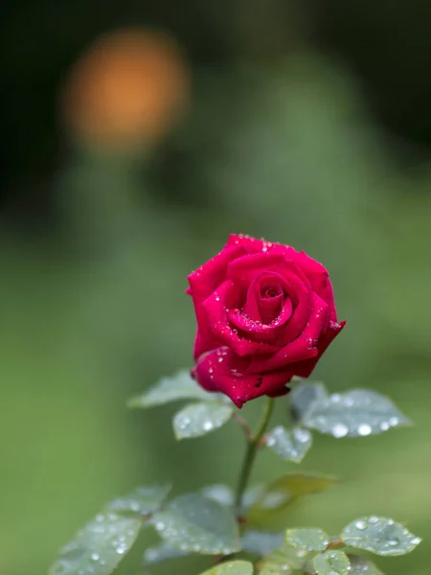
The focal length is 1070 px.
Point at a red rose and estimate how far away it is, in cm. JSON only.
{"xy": [260, 317], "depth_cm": 45.9}
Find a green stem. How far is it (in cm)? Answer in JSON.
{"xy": [252, 453], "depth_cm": 52.0}
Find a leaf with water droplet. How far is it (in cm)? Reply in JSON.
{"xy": [354, 414], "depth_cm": 51.0}
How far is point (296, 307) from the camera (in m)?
0.456
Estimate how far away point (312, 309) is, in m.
0.452
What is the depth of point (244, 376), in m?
0.455
